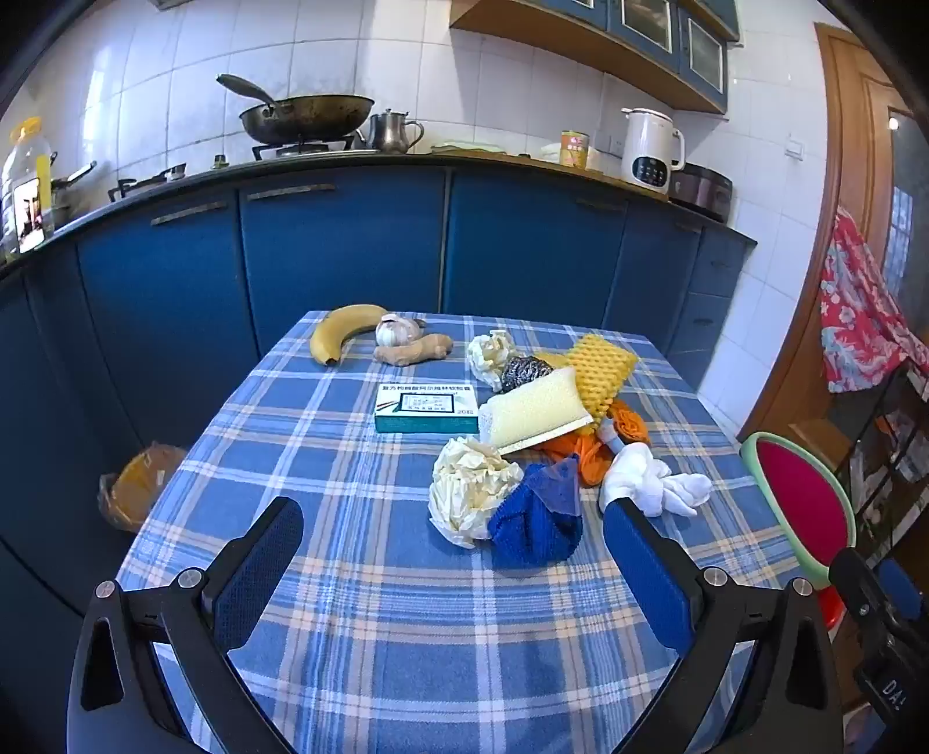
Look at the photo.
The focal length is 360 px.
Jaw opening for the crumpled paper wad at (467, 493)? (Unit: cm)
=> I'd say 4.5 cm.
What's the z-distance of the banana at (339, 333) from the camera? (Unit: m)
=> Somewhere near 0.416 m.
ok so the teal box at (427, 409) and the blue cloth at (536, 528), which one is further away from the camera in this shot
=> Farther: the teal box
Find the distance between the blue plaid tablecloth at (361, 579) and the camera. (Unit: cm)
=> 19.3 cm or so.
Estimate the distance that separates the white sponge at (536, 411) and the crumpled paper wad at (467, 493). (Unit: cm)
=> That's roughly 9.7 cm.
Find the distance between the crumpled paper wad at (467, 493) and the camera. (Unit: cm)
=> 20.9 cm or so.
